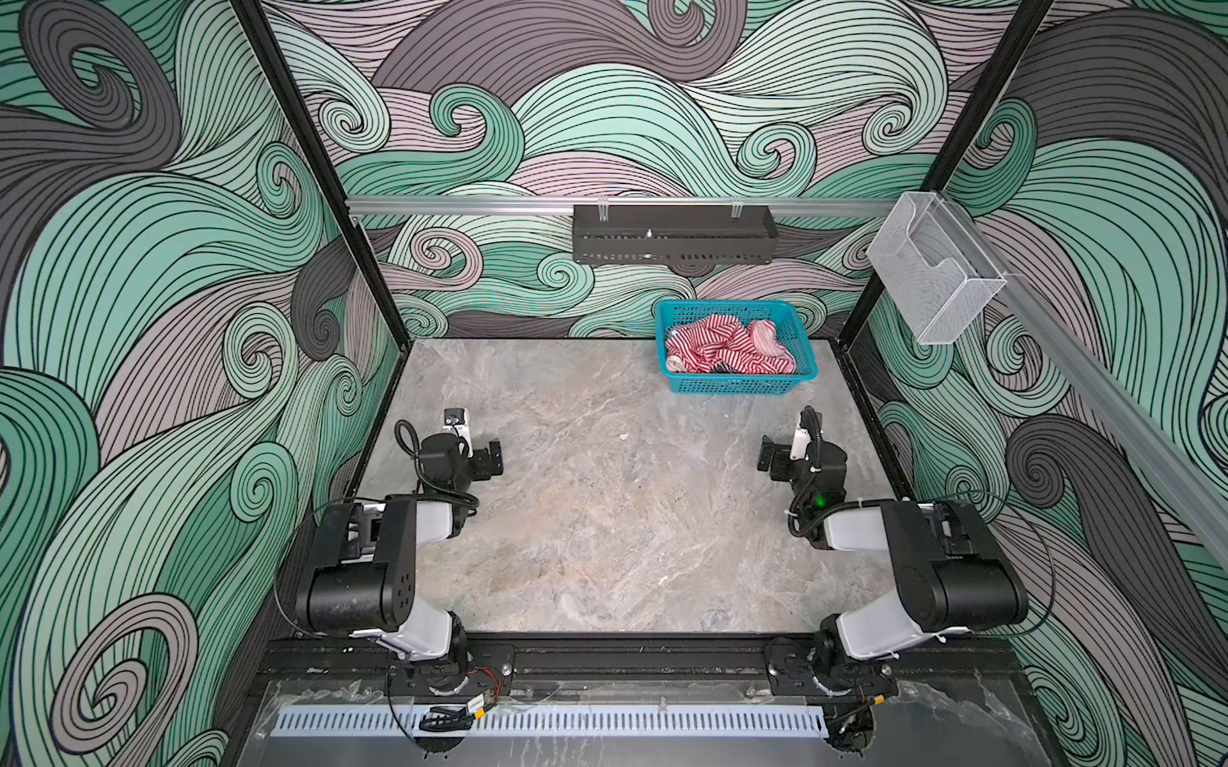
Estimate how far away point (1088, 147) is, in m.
0.658
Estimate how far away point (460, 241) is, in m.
1.058
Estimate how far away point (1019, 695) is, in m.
0.727
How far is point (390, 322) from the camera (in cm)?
119.4
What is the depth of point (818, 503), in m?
0.743
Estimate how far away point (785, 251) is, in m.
1.069
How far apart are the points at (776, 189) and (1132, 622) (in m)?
0.858
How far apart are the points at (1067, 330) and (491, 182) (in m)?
0.997
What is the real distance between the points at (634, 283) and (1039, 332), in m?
0.747
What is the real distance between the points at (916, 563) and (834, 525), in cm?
20.1
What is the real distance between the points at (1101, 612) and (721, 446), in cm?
60.1
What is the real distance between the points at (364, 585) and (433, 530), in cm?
18.1
